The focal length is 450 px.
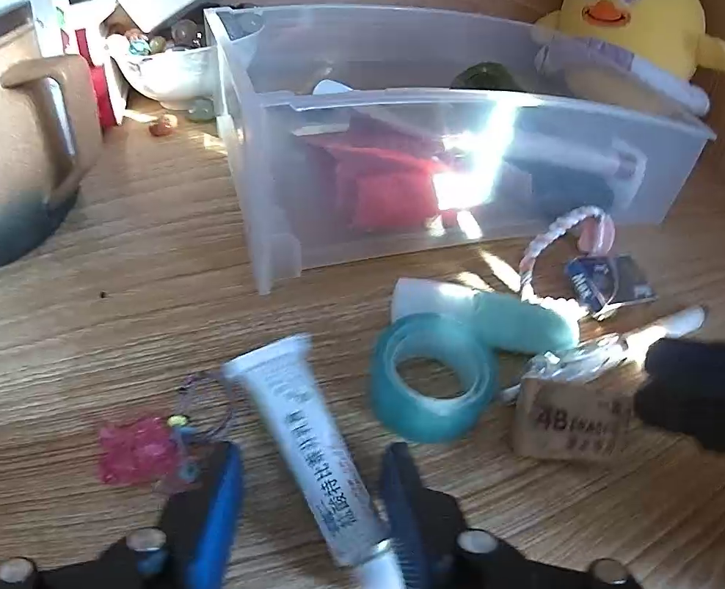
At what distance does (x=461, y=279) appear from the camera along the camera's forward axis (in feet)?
0.605

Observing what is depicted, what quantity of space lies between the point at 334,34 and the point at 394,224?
156 mm

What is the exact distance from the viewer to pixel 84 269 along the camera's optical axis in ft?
0.559

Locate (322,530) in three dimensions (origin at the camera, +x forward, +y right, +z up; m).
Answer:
(0.104, -0.009, -0.061)

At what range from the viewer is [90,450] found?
0.117m

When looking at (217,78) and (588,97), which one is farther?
(588,97)

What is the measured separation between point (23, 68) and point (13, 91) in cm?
1.1

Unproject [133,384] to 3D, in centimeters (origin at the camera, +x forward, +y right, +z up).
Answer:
(13.5, -7.7, -2.9)

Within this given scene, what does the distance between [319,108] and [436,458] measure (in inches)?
4.28

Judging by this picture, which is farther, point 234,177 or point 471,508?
point 234,177

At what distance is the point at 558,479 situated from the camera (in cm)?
12.7

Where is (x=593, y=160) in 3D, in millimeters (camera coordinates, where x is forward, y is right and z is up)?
(180, 106, 63)

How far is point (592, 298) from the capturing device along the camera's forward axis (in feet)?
0.565

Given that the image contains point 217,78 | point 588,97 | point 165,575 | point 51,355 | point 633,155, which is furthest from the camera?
point 588,97

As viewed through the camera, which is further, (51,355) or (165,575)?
(51,355)

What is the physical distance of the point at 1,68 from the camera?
0.382ft

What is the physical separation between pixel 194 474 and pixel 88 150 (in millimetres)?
131

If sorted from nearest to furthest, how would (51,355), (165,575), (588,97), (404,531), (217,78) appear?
(165,575) < (404,531) < (51,355) < (217,78) < (588,97)

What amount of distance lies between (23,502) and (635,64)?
444 mm

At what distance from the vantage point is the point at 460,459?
0.129 meters

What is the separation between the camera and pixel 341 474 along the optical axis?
11.0 cm

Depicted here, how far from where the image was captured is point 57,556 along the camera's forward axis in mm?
91

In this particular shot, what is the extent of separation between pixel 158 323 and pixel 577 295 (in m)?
0.170
